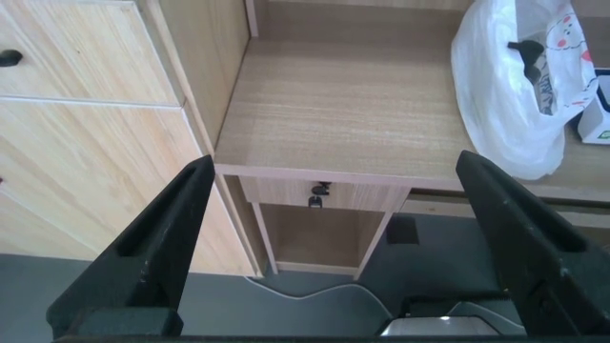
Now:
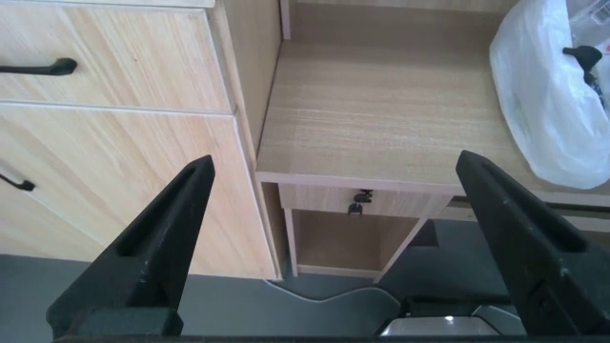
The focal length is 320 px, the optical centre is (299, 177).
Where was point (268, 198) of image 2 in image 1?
[233, 192]
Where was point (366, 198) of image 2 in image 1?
[323, 191]
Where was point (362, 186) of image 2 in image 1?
[317, 178]
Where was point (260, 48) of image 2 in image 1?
[216, 43]
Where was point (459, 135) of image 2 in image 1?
[416, 129]
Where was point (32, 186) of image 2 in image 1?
[1, 180]
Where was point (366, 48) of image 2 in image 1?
[332, 45]
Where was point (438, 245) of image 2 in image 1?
[419, 242]
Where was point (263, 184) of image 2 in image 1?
[225, 177]
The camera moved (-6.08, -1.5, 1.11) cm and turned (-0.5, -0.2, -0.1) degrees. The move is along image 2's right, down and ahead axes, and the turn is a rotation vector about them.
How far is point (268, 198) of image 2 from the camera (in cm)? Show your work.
Match in image 1: (233, 192)
Lens distortion: small
Without the rotation = (233, 192) rotated by (0.5, 0.2, 0.1) degrees = (234, 189)
Shift in x = 234 - 268 = -34 px
Pixels from centre = 234 - 299 = -65 px
Depth = (focal length · move right - pixels from centre · move ahead) / shift = (320 · (-6.08) - (-65) · 1.11) / (-34) = (-1945.6 - (-72.15)) / (-34) = -1873.45 / (-34) = 55.1 cm
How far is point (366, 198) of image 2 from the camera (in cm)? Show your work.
Match in image 1: (323, 191)
Lens distortion: small
Without the rotation = (323, 191) rotated by (0.5, 0.2, 0.1) degrees = (324, 188)
Shift in x = 324 - 366 = -42 px
Pixels from centre = 324 - 299 = 25 px
Depth = (focal length · move right - pixels from centre · move ahead) / shift = (320 · (-6.08) - 25 · 1.11) / (-42) = (-1945.6 - 27.75) / (-42) = -1973.35 / (-42) = 47.0 cm
